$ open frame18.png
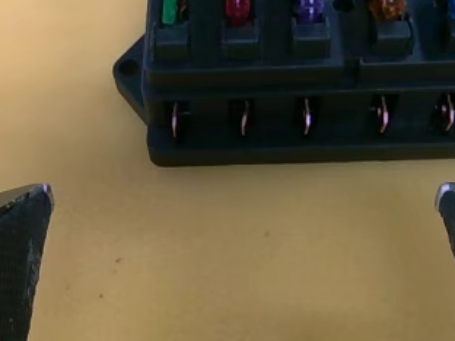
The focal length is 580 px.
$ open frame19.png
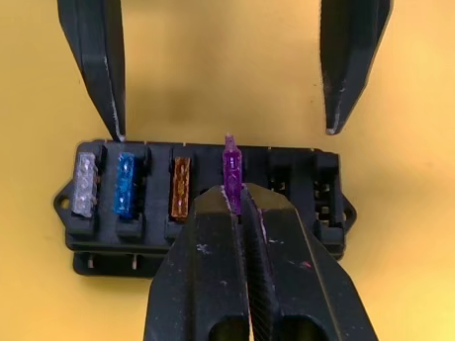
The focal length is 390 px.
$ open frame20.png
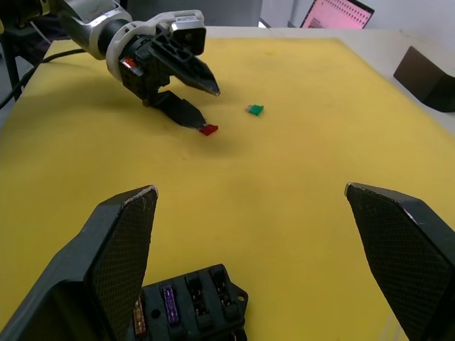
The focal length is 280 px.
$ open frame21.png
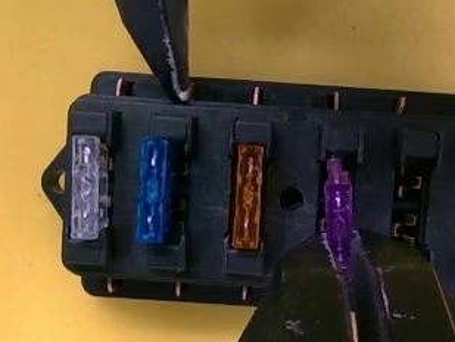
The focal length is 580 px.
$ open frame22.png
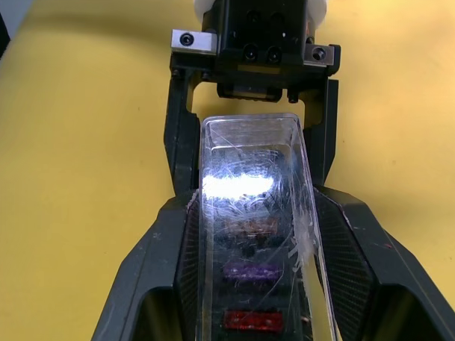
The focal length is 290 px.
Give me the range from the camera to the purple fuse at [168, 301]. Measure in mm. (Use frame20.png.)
166 mm
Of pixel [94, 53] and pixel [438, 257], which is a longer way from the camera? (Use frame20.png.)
pixel [94, 53]
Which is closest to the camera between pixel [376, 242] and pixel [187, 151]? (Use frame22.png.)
pixel [376, 242]
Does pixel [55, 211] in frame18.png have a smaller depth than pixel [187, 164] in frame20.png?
yes
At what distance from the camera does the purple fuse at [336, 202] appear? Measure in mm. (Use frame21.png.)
106 mm
